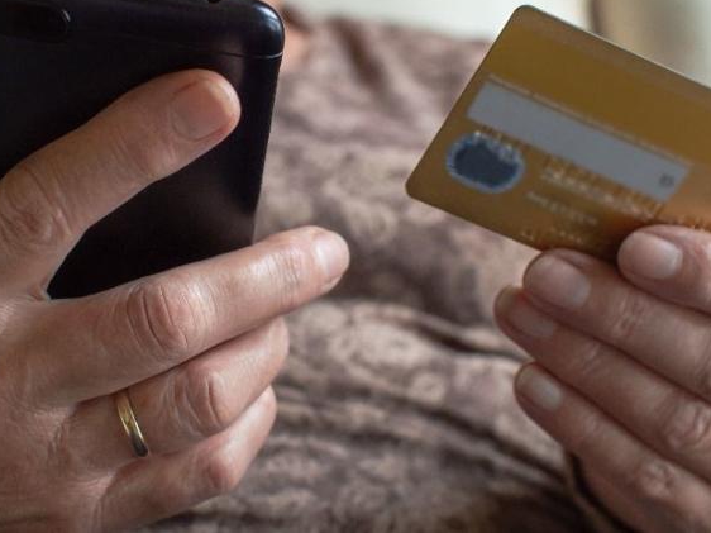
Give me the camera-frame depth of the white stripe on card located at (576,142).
33.7 cm
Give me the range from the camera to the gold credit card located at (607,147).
33.7 cm
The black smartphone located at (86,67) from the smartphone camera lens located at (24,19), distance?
1.7 cm
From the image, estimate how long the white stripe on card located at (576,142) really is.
5.4 cm
